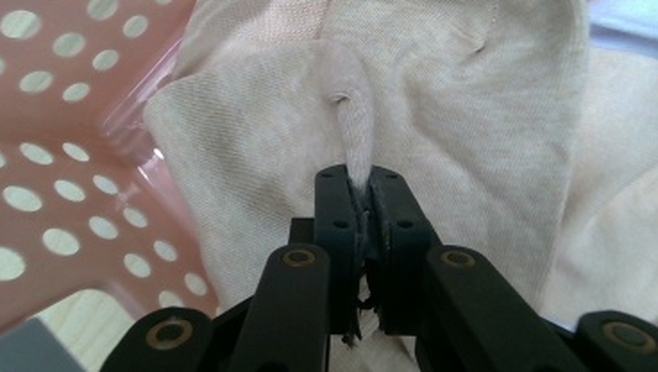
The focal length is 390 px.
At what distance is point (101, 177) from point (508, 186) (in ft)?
0.429

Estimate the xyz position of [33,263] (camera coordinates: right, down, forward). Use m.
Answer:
(-0.069, 0.018, 0.089)

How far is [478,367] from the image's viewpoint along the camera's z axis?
0.054 metres

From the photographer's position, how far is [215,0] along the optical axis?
0.131 metres

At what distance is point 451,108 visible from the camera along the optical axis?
0.115 metres

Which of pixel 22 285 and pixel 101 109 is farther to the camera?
pixel 101 109

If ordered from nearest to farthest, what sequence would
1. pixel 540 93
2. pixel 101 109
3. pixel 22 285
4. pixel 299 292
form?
pixel 299 292, pixel 22 285, pixel 540 93, pixel 101 109

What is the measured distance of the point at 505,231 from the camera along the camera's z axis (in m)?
0.117

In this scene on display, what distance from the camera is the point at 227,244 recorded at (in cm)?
10.7

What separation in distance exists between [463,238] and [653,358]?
6.8cm

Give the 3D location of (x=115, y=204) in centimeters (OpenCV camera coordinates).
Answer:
(-7.0, 0.6, 12.7)

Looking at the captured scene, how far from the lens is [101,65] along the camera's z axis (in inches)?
4.95

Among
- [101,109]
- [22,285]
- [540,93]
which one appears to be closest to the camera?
[22,285]

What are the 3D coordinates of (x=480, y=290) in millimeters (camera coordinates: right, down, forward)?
(25, 17, 64)

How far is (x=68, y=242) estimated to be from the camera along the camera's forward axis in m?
0.101

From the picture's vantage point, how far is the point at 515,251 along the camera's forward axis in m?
0.117

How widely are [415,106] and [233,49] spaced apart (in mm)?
65

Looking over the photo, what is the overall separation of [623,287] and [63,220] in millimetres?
162

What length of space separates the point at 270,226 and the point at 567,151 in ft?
0.274

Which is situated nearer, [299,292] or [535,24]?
[299,292]

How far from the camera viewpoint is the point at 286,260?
0.240ft

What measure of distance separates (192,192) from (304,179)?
31mm

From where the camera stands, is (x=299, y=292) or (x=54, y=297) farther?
(x=54, y=297)
